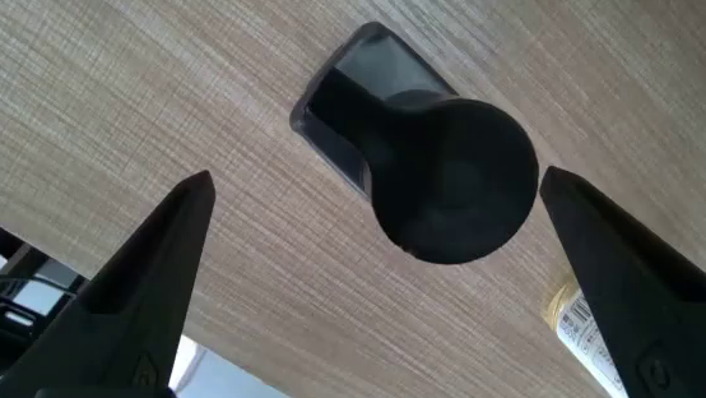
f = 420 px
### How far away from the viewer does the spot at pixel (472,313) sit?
23.3 cm

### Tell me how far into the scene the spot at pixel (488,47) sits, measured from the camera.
20.1 cm

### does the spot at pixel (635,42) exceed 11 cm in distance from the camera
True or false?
True

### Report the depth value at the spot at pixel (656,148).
22.2 cm

